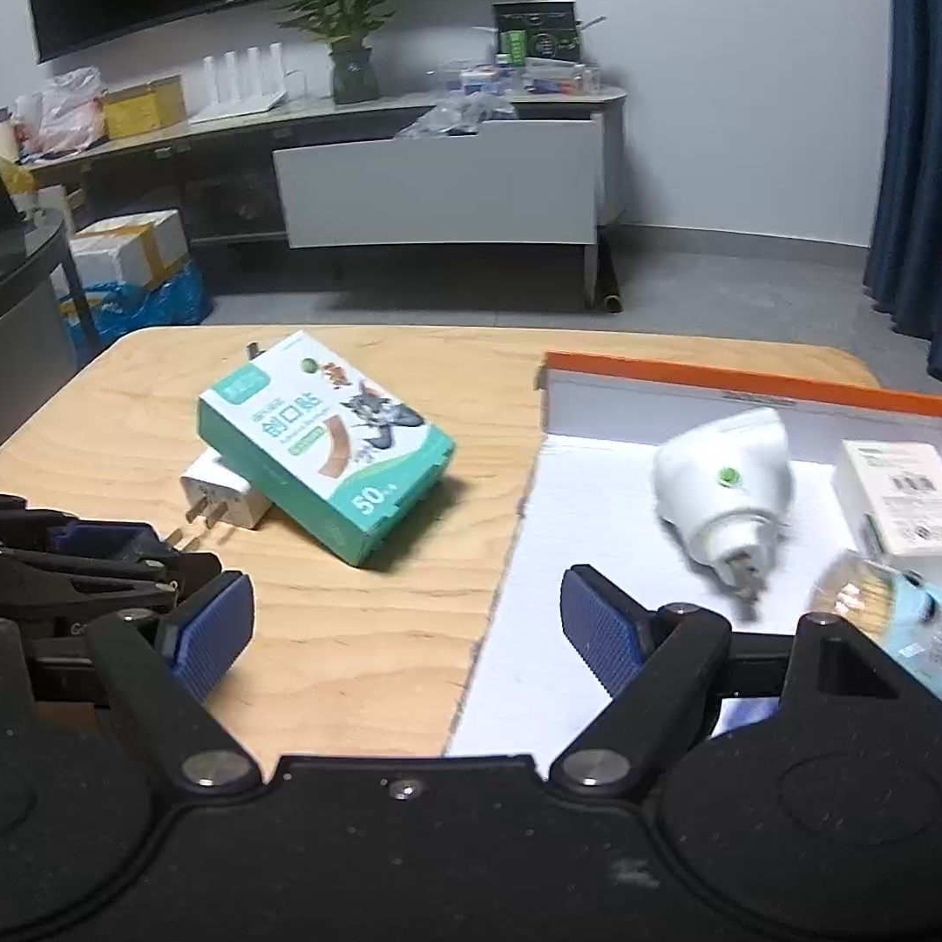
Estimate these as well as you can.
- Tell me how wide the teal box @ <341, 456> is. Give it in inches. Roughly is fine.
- Looks like 4 in.
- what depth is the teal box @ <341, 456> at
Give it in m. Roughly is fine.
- It's 0.27 m away.
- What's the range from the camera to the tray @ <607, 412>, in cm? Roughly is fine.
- 31 cm, roughly.
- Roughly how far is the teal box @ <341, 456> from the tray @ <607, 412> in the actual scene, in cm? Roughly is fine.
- approx 13 cm
